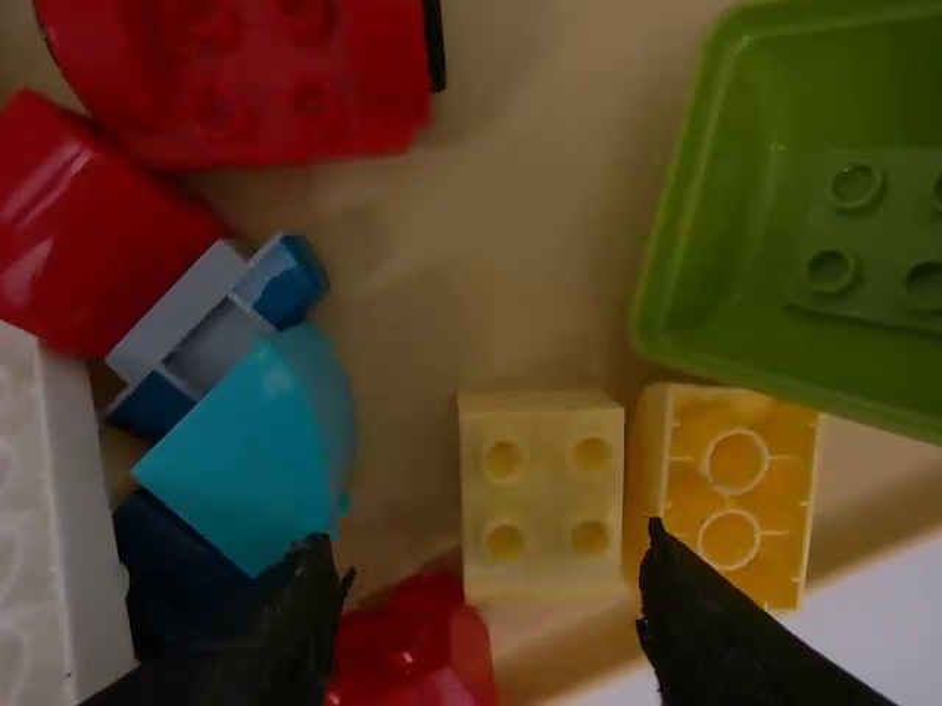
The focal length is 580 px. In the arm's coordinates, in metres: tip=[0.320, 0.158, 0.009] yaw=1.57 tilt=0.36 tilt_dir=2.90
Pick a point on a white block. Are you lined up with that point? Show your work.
White block: at (52, 515)
Spot straight below the gripper: (477, 523)
Offset right in the picture ~ -0.067 m
Offset up in the picture ~ 0.011 m
Picture right, in the arm's axes = (cos(yaw), sin(yaw)) = (cos(1.57), sin(1.57)) = (0.001, 1.000)
Picture up, in the arm's axes = (-sin(yaw), cos(yaw)) = (-1.000, 0.001)
Move = offset right * picture right + offset up * picture up = -0.067 * (0.001, 1.000) + 0.011 * (-1.000, 0.001) = (-0.011, -0.067) m
New position = tip + move = (0.320, 0.158) + (-0.011, -0.067) = (0.309, 0.091) m
Length of the move = sqrt((-0.011)**2 + (-0.067)**2) = 0.068 m
Lined up (within 0.02 m)? 0.068 >= 0.02, so no
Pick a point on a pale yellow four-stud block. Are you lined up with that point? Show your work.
Pale yellow four-stud block: at (540, 493)
Spot straight below the gripper: (477, 523)
Offset right in the picture ~ 0.013 m
Offset up in the picture ~ 0.005 m
Picture right, in the arm's axes = (cos(yaw), sin(yaw)) = (cos(1.57), sin(1.57)) = (0.001, 1.000)
Picture up, in the arm's axes = (-sin(yaw), cos(yaw)) = (-1.000, 0.001)
Move = offset right * picture right + offset up * picture up = 0.013 * (0.001, 1.000) + 0.005 * (-1.000, 0.001) = (-0.005, 0.013) m
New position = tip + move = (0.320, 0.158) + (-0.005, 0.013) = (0.315, 0.171) m
Length of the move = sqrt((-0.005)**2 + 0.013**2) = 0.014 m
Lined up (within 0.02 m)? 0.014 < 0.02, so yes
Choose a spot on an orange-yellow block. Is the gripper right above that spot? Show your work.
Orange-yellow block: at (732, 493)
Spot straight below the gripper: (477, 523)
Offset right in the picture ~ 0.051 m
Offset up in the picture ~ 0.005 m
Picture right, in the arm's axes = (cos(yaw), sin(yaw)) = (cos(1.57), sin(1.57)) = (0.001, 1.000)
Picture up, in the arm's axes = (-sin(yaw), cos(yaw)) = (-1.000, 0.001)
Move = offset right * picture right + offset up * picture up = 0.051 * (0.001, 1.000) + 0.005 * (-1.000, 0.001) = (-0.005, 0.051) m
New position = tip + move = (0.320, 0.158) + (-0.005, 0.051) = (0.315, 0.209) m
Length of the move = sqrt((-0.005)**2 + 0.051**2) = 0.051 m
Lined up (within 0.02 m)? 0.051 >= 0.02, so no
